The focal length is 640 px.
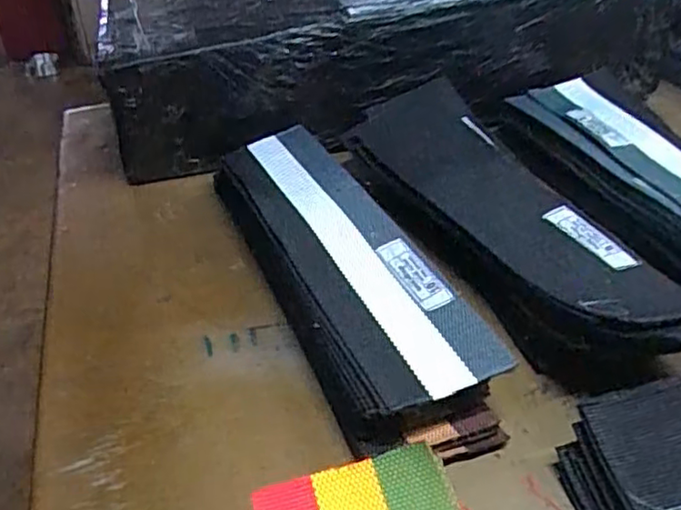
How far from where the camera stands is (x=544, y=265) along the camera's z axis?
1.309 ft

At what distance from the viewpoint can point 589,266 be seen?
1.291ft

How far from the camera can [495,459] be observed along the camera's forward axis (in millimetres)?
341

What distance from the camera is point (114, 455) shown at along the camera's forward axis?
0.344 meters

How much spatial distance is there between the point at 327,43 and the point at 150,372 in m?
0.303

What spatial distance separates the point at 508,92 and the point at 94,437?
0.452 metres

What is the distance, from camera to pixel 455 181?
470mm

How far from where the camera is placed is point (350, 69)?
1.802 feet

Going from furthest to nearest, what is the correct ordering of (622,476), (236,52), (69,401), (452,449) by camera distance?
1. (236,52)
2. (69,401)
3. (452,449)
4. (622,476)

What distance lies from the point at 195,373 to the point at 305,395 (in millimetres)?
72

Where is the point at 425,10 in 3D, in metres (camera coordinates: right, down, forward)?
(0.068, -0.201, 0.536)

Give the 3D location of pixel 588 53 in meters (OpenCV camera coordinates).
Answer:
(0.222, -0.182, 0.604)

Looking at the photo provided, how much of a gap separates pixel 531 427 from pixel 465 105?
302 millimetres

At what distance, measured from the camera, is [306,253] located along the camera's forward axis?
1.386 feet

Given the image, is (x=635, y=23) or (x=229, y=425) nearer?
(x=229, y=425)

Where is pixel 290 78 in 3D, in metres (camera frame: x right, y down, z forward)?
(-0.044, -0.150, 0.545)

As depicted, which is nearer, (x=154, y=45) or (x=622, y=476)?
(x=622, y=476)

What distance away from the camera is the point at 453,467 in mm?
338

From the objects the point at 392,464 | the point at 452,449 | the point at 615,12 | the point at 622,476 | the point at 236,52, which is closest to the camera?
the point at 392,464

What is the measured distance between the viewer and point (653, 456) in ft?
1.003

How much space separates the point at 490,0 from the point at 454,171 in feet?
0.548

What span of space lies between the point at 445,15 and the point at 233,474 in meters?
0.401

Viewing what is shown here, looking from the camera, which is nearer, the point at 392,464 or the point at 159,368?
the point at 392,464
